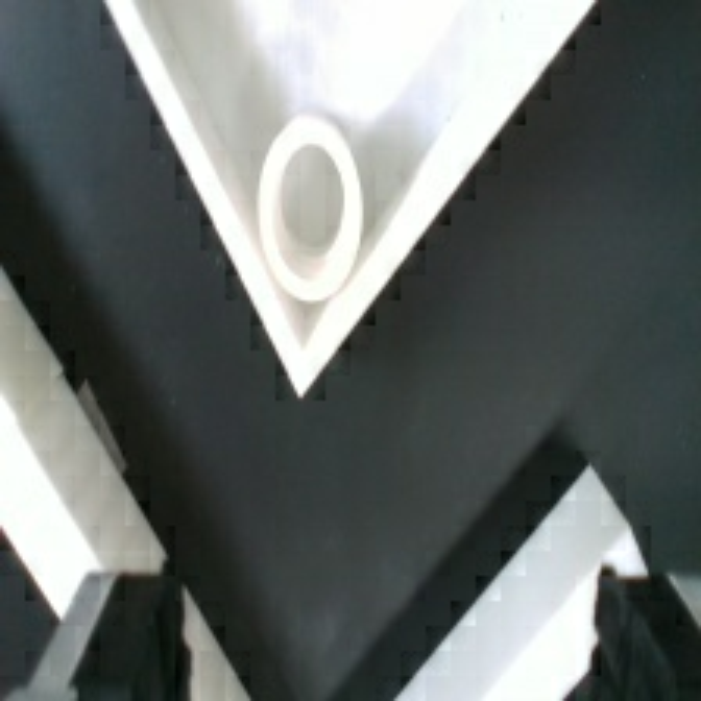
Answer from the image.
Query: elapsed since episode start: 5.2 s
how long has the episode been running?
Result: 5.2 s
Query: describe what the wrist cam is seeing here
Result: The camera looks at a dark, matte surface with a corner of a white, box-like tray pointing down from the top. A white ring-shaped item sits inside that corner. More bright white edges show at the lower left and lower right, along with dark gripper parts at the bottom.
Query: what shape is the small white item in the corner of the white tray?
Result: a round ring
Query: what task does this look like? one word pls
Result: picking
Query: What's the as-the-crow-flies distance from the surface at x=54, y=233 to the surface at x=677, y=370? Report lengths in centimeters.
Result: Roughly 24.1 cm.
